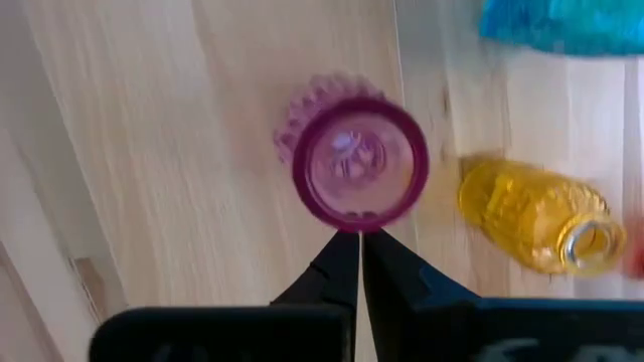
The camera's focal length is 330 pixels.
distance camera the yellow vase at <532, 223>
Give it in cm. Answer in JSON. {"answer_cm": 18.3}
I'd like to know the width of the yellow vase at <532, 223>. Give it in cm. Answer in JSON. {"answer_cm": 6.1}
